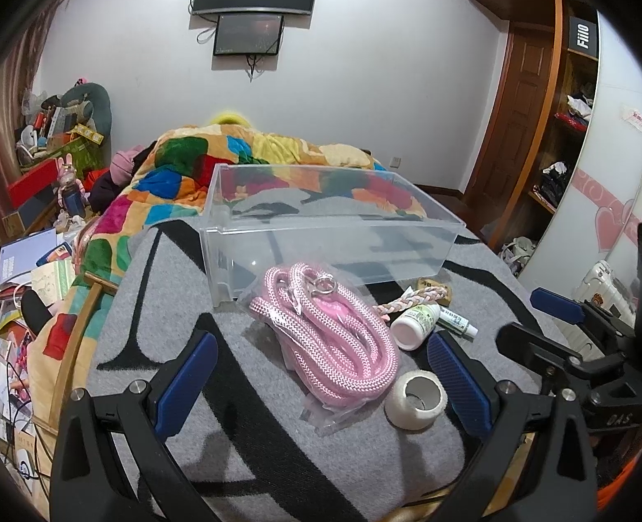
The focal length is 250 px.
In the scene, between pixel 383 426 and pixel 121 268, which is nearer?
pixel 383 426

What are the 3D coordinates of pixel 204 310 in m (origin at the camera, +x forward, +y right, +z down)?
(0.197, -0.099, 0.042)

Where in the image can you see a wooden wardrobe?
(541, 131)

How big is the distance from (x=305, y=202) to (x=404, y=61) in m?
1.827

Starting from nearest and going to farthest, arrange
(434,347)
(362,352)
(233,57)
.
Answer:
1. (434,347)
2. (362,352)
3. (233,57)

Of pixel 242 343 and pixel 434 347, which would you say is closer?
pixel 434 347

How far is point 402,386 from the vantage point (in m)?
0.139

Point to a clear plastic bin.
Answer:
[323,238]

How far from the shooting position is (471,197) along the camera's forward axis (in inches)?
84.40

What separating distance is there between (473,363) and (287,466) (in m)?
0.117

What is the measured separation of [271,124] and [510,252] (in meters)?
1.752

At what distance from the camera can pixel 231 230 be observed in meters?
0.170

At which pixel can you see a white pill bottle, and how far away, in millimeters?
(415, 326), 177 millimeters

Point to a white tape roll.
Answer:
[415, 400]

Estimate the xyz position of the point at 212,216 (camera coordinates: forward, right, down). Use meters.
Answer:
(0.187, -0.086, -0.035)

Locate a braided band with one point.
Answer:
[410, 302]

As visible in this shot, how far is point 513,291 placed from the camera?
10.94 inches

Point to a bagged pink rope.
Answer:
(327, 345)

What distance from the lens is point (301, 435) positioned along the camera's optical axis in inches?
5.08

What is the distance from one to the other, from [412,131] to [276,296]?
2093 millimetres

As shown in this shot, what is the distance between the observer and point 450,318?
210 mm

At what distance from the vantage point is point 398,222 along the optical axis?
0.704 ft

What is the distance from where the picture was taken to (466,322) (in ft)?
0.667
